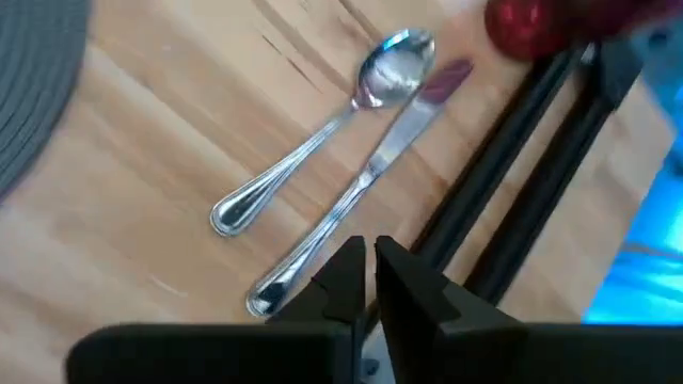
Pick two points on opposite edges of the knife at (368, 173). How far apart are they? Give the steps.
Actual size ≈ 23.7 cm
Edge pixels: (252, 314), (463, 59)
Size in pixels = sqrt((463 - 252)^2 + (314 - 59)^2) = 331 px
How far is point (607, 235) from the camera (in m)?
0.32
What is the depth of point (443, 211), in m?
0.24
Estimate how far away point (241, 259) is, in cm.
20.5
